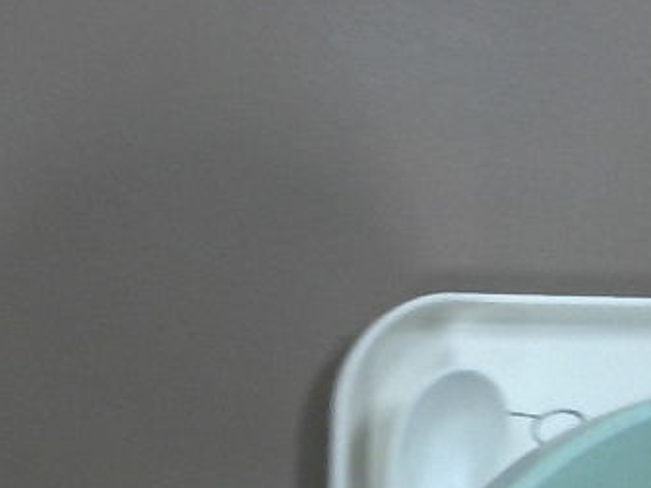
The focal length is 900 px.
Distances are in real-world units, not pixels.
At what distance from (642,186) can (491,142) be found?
0.060 meters

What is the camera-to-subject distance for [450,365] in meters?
0.284

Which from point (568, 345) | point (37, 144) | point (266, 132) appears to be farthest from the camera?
point (568, 345)

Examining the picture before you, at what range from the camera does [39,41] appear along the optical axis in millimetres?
254

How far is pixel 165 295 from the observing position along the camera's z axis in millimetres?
257

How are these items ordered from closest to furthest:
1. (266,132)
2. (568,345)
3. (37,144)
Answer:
1. (37,144)
2. (266,132)
3. (568,345)

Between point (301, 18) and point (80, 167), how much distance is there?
0.270 feet

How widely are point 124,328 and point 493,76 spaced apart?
0.145m

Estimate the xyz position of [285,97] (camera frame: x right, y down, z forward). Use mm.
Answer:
(-12, -44, 276)

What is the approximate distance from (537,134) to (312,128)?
0.079 metres

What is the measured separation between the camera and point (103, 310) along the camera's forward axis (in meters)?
0.251

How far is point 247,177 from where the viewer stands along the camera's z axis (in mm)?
270

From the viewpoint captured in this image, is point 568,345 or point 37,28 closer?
point 37,28

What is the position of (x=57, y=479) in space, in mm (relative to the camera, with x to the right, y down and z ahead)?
(-73, 64, 242)

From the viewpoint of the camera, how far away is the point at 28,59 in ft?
0.828

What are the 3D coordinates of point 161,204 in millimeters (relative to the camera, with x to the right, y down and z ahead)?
(-47, -11, 260)

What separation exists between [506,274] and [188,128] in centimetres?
11.2

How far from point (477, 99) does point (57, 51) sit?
132 mm

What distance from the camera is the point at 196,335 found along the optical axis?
25.9 cm

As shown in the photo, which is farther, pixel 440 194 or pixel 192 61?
pixel 440 194

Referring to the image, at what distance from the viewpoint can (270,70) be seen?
0.905ft

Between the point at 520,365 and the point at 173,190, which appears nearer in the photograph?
the point at 173,190

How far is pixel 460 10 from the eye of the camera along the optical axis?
30.0 cm
